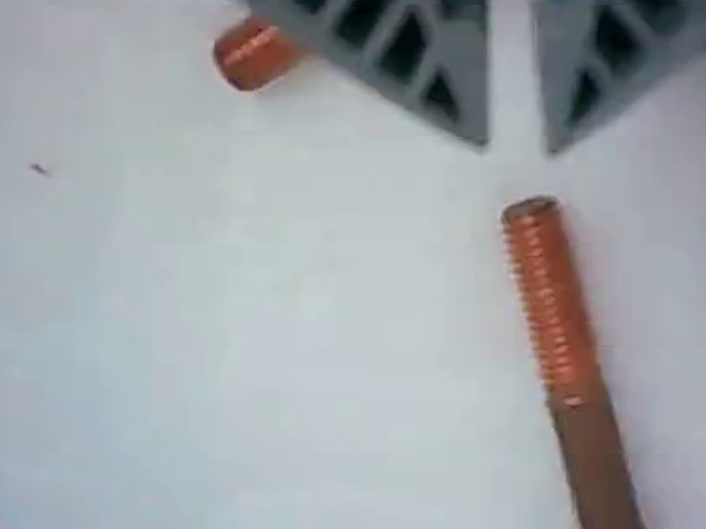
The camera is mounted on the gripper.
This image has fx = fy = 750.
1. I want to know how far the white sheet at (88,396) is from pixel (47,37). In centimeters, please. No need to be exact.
Just about 12 centimetres.
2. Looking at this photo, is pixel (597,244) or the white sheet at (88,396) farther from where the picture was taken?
Pixel (597,244) is farther.
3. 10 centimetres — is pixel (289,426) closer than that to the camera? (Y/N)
N
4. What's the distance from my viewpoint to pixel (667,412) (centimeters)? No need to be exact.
25 centimetres from the camera.
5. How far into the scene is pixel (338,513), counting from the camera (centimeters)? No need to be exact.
23 centimetres or so.
